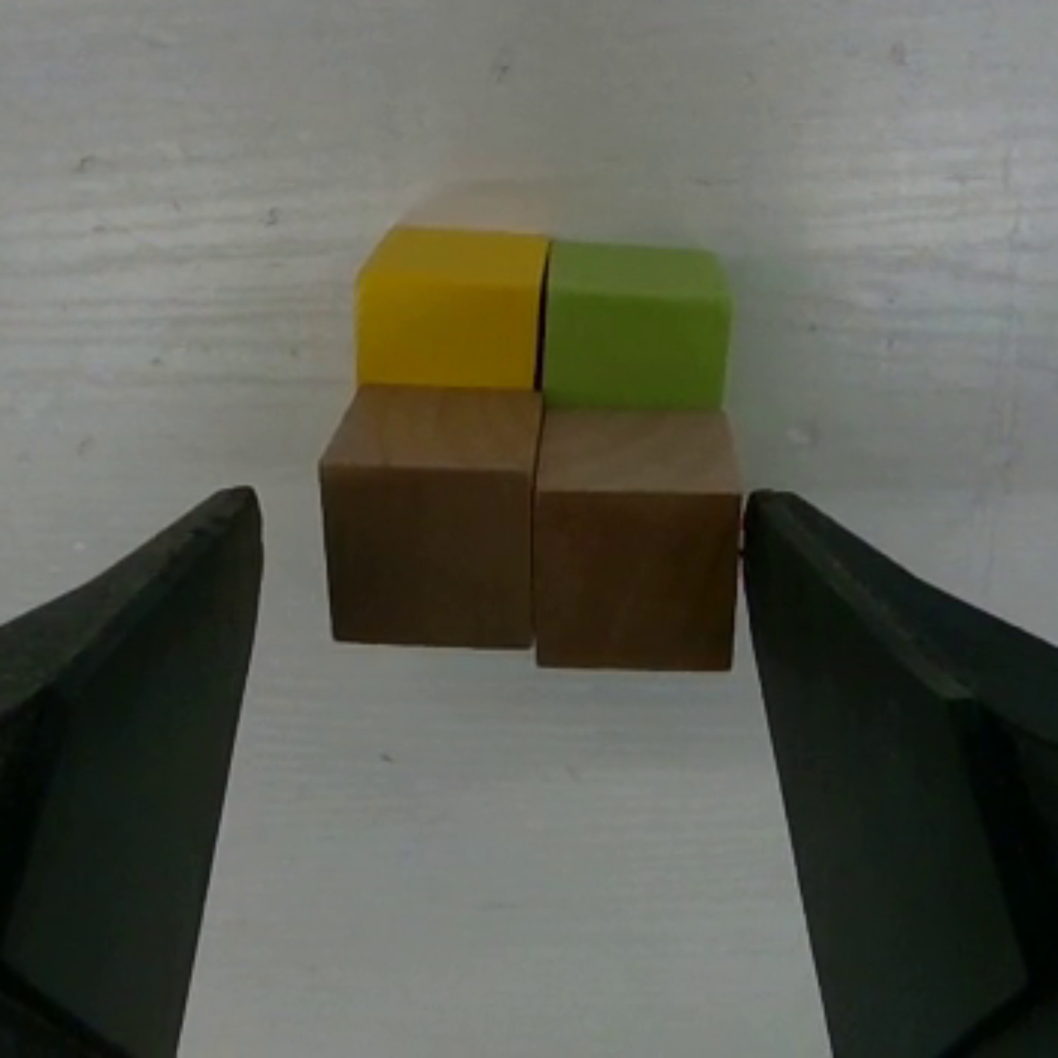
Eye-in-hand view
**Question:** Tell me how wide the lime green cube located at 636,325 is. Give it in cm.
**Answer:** 2.4

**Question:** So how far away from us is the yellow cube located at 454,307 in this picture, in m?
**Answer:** 0.154

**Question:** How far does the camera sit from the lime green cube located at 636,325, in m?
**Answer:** 0.154

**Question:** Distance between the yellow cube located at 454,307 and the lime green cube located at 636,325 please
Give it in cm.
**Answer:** 2.4

